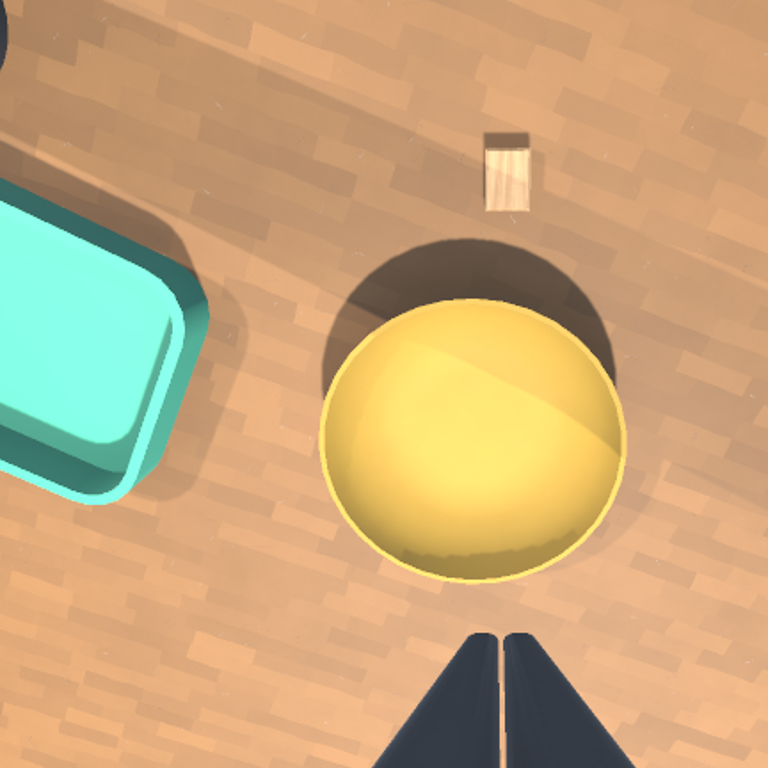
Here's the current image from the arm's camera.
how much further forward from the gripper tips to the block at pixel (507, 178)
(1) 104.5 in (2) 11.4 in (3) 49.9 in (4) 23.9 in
2
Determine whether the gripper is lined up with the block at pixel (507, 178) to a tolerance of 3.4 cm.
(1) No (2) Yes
1
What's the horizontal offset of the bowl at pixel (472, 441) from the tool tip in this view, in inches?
Left by 0.5 in.
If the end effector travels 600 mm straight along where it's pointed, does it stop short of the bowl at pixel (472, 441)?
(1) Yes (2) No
2
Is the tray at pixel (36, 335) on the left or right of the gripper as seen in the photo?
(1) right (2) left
2
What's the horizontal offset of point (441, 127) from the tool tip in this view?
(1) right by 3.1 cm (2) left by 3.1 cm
2
